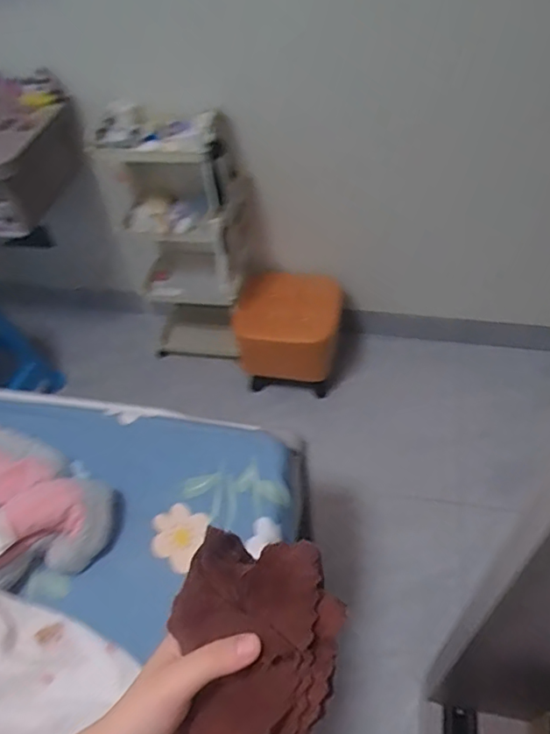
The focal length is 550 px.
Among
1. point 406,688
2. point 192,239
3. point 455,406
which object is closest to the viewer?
point 406,688

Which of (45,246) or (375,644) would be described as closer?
(375,644)

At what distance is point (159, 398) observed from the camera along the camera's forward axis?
6.060 ft

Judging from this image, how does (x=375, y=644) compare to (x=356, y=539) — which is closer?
(x=375, y=644)

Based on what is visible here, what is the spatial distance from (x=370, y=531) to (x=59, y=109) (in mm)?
1333

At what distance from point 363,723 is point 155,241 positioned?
4.370 feet

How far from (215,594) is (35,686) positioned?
2.045 feet

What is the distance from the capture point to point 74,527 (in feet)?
2.866

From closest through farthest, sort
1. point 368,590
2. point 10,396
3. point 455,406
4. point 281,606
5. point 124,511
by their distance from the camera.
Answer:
point 281,606 < point 124,511 < point 10,396 < point 368,590 < point 455,406

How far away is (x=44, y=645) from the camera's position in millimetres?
795

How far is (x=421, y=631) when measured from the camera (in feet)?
4.210

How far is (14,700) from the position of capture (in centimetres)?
74.6

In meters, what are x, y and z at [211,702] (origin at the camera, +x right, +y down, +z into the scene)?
(-0.034, 0.182, 0.300)

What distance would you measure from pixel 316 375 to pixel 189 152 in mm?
755

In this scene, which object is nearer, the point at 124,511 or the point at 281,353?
the point at 124,511

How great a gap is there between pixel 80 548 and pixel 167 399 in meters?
0.999

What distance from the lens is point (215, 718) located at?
297 millimetres

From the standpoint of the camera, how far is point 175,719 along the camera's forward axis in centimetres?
29.0

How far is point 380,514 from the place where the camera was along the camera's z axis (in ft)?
4.820

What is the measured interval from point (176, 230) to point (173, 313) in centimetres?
41.6

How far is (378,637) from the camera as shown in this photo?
51.34 inches

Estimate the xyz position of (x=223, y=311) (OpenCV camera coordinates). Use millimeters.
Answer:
(-177, -192, 1909)

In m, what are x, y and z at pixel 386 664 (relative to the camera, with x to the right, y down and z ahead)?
(0.259, 0.690, 1.283)
